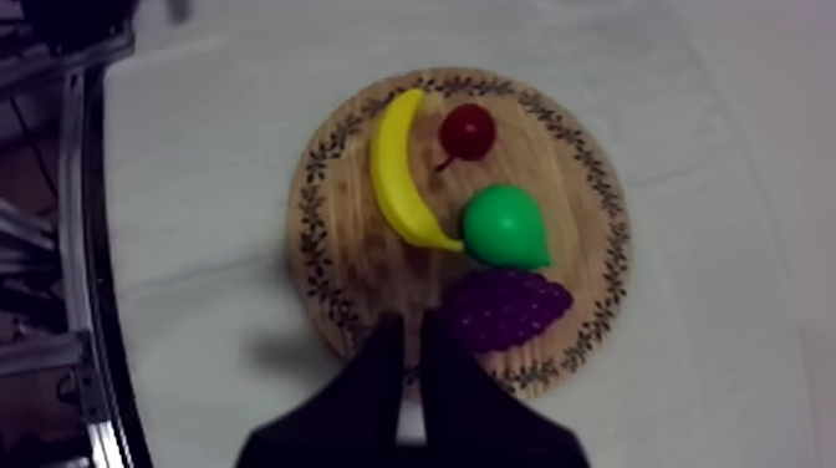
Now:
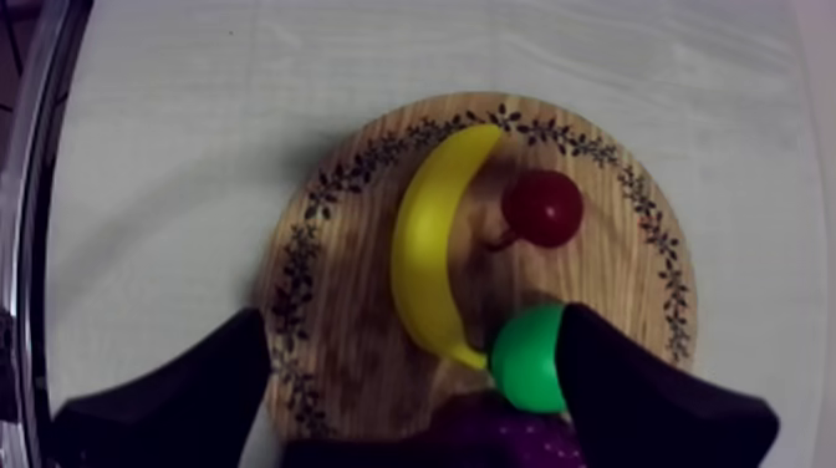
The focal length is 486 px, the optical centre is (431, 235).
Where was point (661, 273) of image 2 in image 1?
[575, 156]
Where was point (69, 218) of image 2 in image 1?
[127, 238]
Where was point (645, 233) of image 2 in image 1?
[552, 132]
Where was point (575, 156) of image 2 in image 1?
[481, 95]
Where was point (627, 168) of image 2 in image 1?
[523, 92]
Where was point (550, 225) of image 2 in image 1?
[474, 135]
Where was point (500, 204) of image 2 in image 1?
[438, 140]
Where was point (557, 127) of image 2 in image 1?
[462, 80]
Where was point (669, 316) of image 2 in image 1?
[595, 185]
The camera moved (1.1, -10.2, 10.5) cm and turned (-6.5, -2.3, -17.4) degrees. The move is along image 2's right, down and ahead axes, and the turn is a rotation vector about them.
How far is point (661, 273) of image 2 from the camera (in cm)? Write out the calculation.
In image 1: (575, 156)
Lens distortion: too large to triangulate
Depth by eye ~ 31.6 cm
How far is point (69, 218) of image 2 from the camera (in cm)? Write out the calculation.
In image 1: (127, 238)
Lens distortion: too large to triangulate
Depth by eye ~ 25.5 cm
